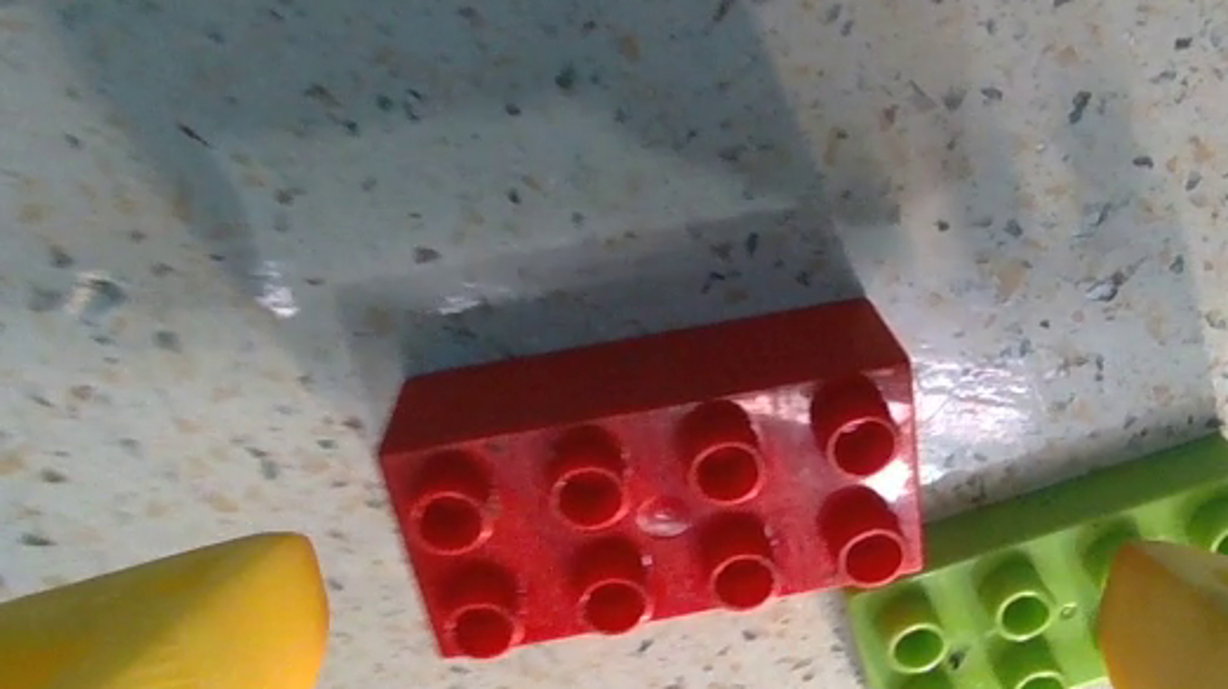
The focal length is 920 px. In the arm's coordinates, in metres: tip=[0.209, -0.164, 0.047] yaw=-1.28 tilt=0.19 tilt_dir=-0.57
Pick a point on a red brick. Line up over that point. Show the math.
Red brick: pixel (648, 478)
Going straight down, the gripper lands at: (689, 496)
Offset right in the picture ~ -0.005 m
Offset up in the picture ~ 0.001 m
Picture right, in the arm's axes = (cos(yaw), sin(yaw)) = (cos(-1.28), sin(-1.28)) = (0.287, -0.958)
Picture up, in the arm's axes = (-sin(yaw), cos(yaw)) = (0.958, 0.287)
Move = offset right * picture right + offset up * picture up = -0.005 * (0.287, -0.958) + 0.001 * (0.958, 0.287) = (0.000, 0.005) m
Goal = tip + move = (0.209, -0.164) + (0.000, 0.005) = (0.209, -0.159) m
Length of the move = sqrt(0.000**2 + 0.005**2) = 0.005 m
Already lined up (within 0.02 m)? 0.005 < 0.02, so yes
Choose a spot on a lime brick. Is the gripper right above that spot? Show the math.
Lime brick: pixel (1069, 582)
Going straight down, the gripper lands at: (689, 496)
Offset right in the picture ~ 0.057 m
Offset up in the picture ~ -0.026 m
Picture right, in the arm's axes = (cos(yaw), sin(yaw)) = (cos(-1.28), sin(-1.28)) = (0.287, -0.958)
Picture up, in the arm's axes = (-sin(yaw), cos(yaw)) = (0.958, 0.287)
Move = offset right * picture right + offset up * picture up = 0.057 * (0.287, -0.958) + (-0.026) * (0.958, 0.287) = (-0.009, -0.062) m
Goal = tip + move = (0.209, -0.164) + (-0.009, -0.062) = (0.200, -0.226) m
Length of the move = sqrt((-0.009)**2 + (-0.062)**2) = 0.063 m
Lined up (within 0.02 m)? 0.063 >= 0.02, so no
